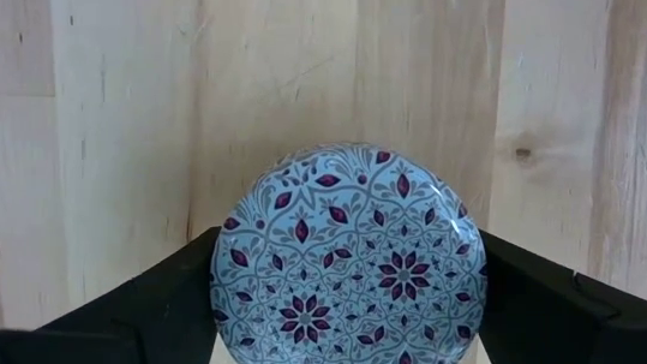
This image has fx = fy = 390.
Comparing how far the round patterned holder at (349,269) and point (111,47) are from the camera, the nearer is the round patterned holder at (349,269).
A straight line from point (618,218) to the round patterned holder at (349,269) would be 10 centimeters long.
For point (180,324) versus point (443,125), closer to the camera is point (180,324).
